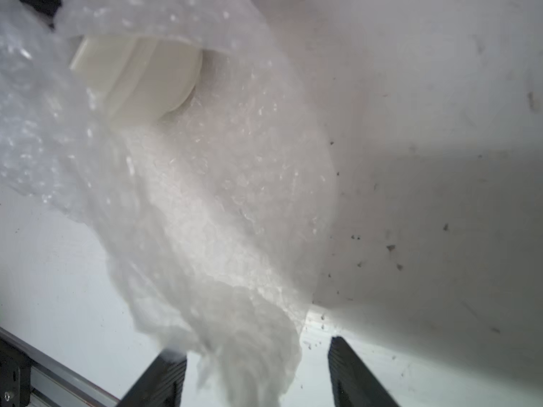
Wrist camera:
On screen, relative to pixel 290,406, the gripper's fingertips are higher.
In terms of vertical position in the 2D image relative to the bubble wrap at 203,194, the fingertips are further down.
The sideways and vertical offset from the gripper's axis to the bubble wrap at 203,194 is 3.6 cm left and 2.8 cm up.
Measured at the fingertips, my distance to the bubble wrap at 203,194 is 9.5 cm.
